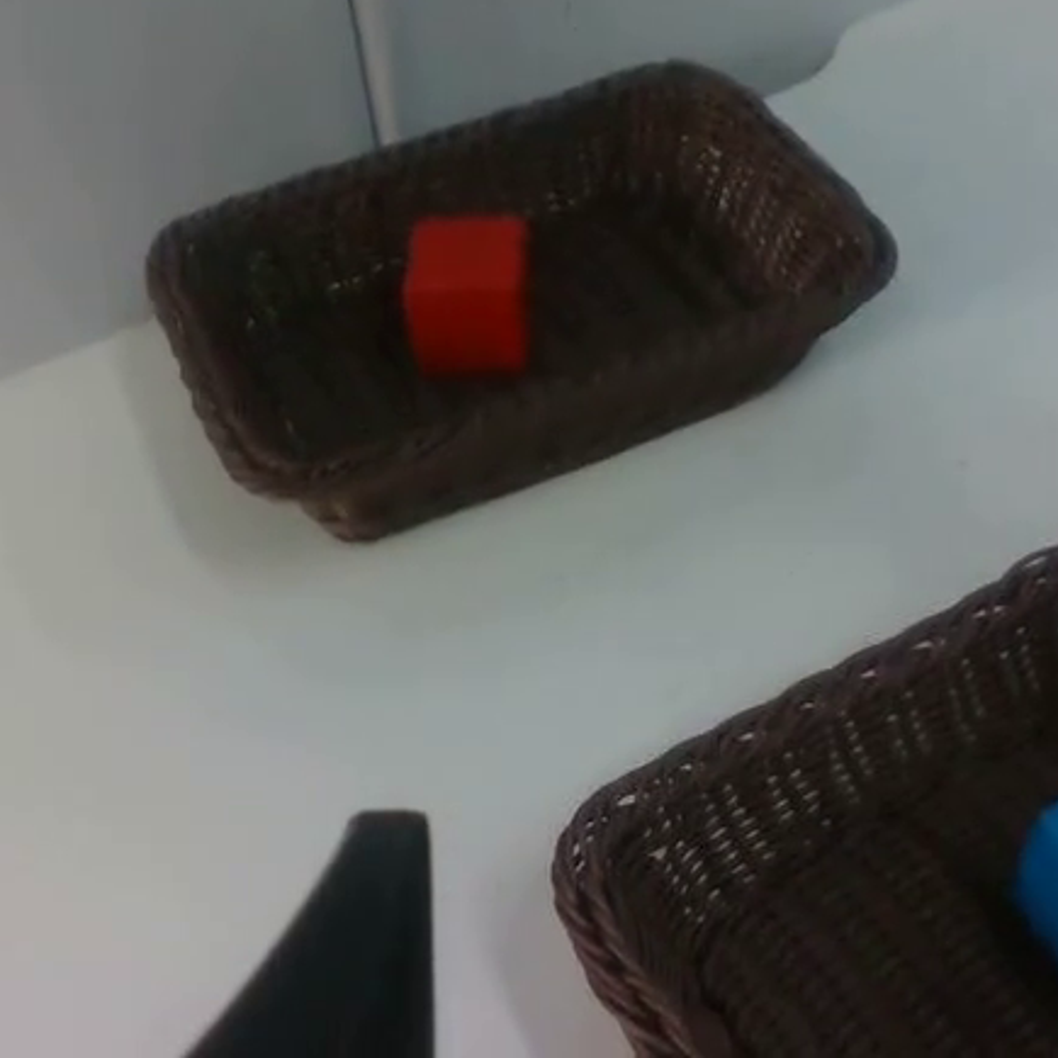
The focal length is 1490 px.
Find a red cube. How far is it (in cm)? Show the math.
Location: (465, 290)
Opposite edges: (465, 217), (465, 373)
Span in pixels = 373 - 217 = 156 px
Actual span: about 6.8 cm
Distance from the camera = focal length * actual span / span in pixels = 1490 * 6.8 / 156 = 64.9 cm
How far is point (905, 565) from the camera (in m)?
0.597
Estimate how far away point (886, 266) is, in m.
0.614
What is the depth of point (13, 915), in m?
0.535
